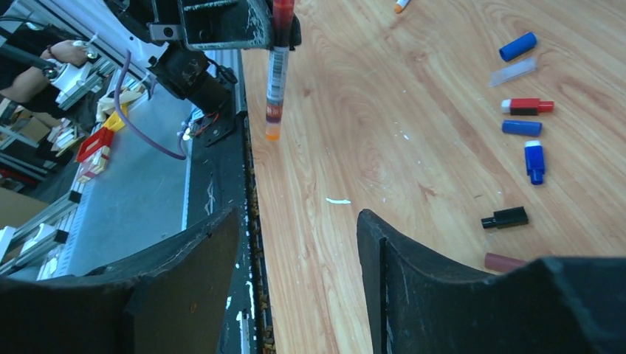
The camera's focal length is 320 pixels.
gripper to the blue cap at (525, 43): go left or go right?
The blue cap at (525, 43)? right.
What is the remaining forward travel for the fingers to reach the blue cap at (525, 43)?
Around 229 mm forward.
